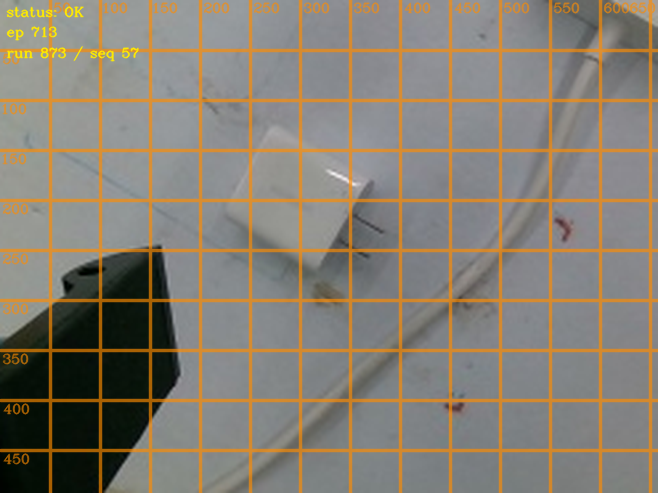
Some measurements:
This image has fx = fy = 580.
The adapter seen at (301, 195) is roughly 4.6 cm across.
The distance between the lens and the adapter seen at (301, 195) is 24.3 cm.
